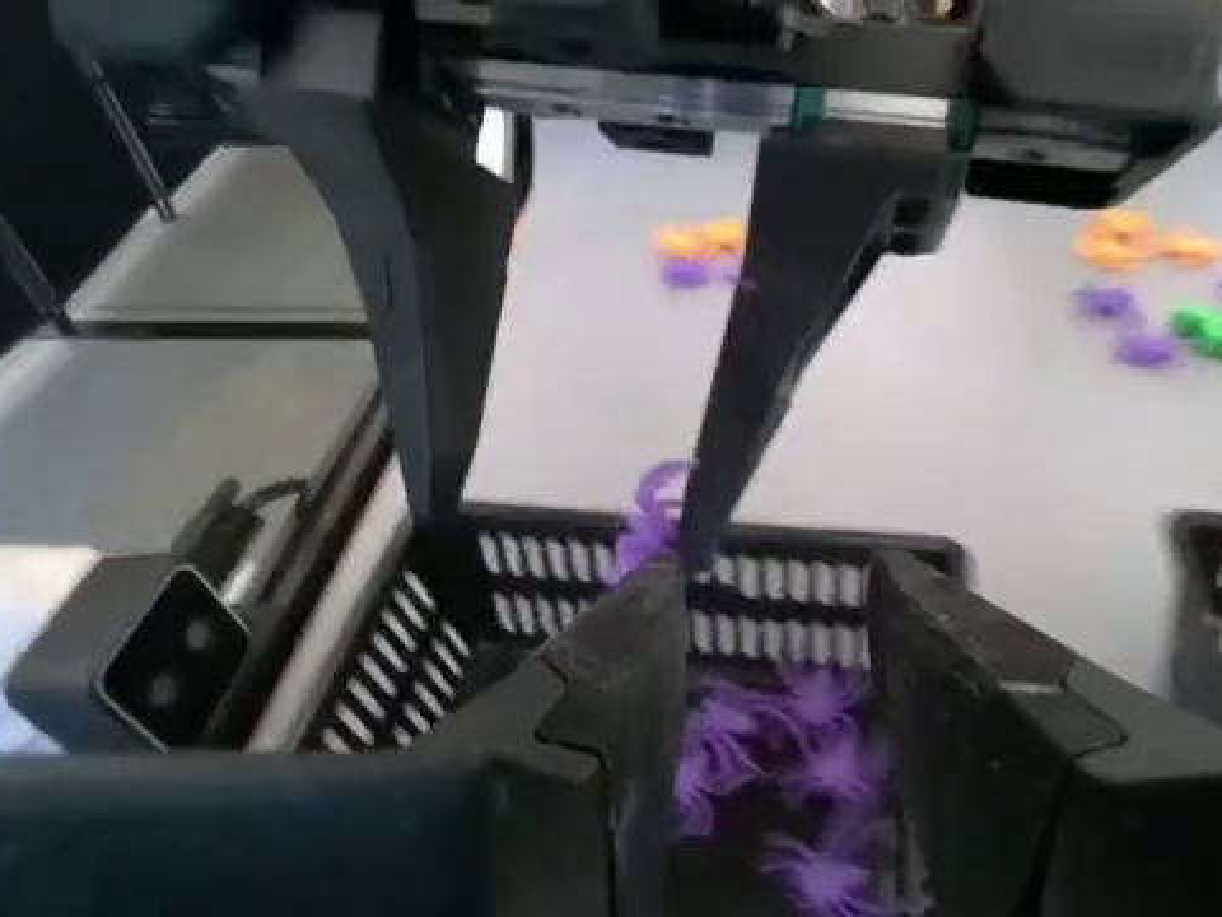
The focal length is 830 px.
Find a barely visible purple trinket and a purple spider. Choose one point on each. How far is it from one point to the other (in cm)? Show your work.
Barely visible purple trinket: pixel (1144, 347), depth ≈ 35.1 cm
Purple spider: pixel (843, 767), depth ≈ 22.5 cm
Difference across the image ≈ 19.9 cm
Depth difference = 35.1 - 22.5 = 12.6 cm
Straight-line distance = √(difference across the image² + depth difference²) = √(19.9² + 12.6²) = 23.6 cm
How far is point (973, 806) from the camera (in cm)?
7.6
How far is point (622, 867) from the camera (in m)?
0.063
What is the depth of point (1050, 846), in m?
0.064
